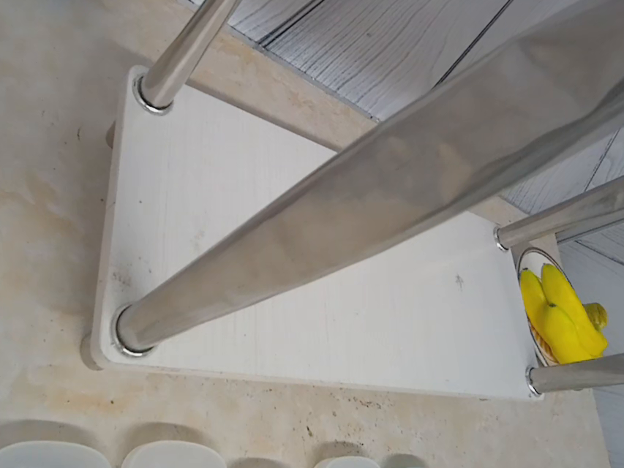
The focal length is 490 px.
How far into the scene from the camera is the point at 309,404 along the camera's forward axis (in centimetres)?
43.4

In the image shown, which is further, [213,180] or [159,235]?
[213,180]

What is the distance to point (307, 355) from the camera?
0.365 m

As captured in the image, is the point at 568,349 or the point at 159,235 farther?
the point at 568,349

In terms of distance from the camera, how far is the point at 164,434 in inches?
13.31

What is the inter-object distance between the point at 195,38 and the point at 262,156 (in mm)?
119

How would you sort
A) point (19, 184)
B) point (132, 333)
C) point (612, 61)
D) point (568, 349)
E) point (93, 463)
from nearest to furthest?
point (612, 61), point (132, 333), point (93, 463), point (19, 184), point (568, 349)

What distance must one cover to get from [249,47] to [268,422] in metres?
0.355

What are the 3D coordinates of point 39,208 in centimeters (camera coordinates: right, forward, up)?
(-18.8, 32.0, 1.6)

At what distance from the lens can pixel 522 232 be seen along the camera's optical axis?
612 mm

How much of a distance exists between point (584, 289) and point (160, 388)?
0.809 meters

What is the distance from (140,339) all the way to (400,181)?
0.597 feet

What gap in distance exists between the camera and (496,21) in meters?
0.578

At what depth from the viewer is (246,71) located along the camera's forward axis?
0.510 metres

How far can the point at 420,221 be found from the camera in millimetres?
144

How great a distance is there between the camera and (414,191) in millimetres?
139

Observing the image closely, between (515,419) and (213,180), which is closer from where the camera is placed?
(213,180)

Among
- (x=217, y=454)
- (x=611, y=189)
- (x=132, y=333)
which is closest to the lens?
(x=132, y=333)

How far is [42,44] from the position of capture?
1.171 ft

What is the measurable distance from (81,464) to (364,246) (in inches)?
9.24

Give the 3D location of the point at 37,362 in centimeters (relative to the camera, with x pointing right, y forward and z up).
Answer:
(-17.2, 29.4, -7.5)

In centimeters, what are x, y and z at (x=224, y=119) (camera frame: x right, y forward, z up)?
(-7.0, 37.6, 8.4)

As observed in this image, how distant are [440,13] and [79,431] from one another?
0.525 metres
